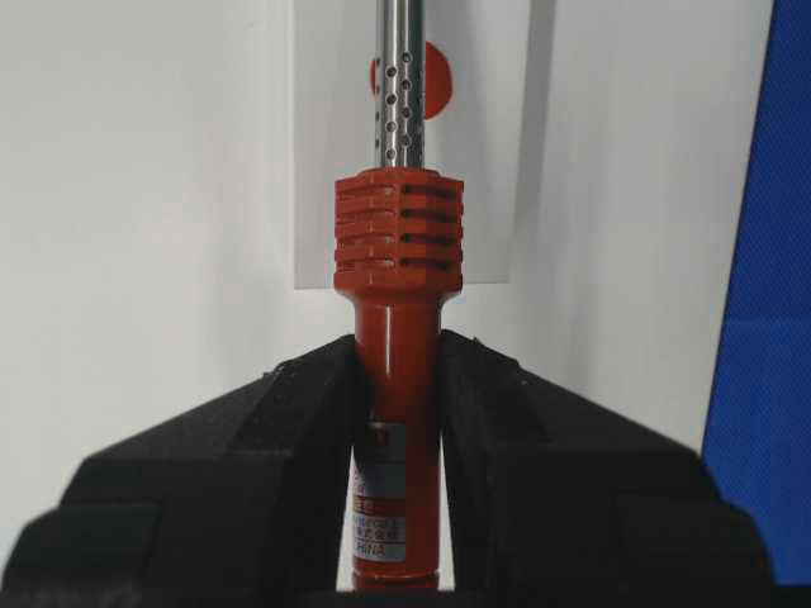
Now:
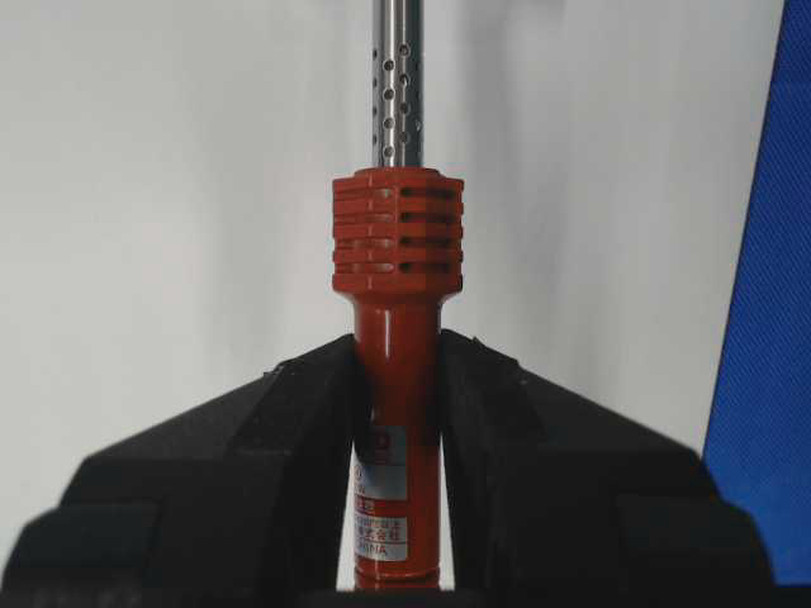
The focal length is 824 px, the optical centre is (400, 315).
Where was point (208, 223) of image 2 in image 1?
hidden
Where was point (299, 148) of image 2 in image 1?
hidden
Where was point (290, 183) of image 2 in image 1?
hidden
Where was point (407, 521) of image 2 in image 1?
moved
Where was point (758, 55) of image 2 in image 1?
[713, 304]
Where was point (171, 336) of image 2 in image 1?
hidden
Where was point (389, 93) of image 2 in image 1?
moved
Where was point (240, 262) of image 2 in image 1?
hidden
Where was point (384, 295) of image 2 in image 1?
moved
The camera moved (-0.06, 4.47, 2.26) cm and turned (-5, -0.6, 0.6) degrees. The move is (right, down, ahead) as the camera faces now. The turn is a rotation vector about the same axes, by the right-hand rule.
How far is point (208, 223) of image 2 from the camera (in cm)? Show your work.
Match in image 1: hidden, so can't triangulate
Depth by eye ~ 20.8 cm
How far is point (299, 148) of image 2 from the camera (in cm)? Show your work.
Match in image 1: hidden, so can't triangulate
Depth by eye ~ 20.6 cm
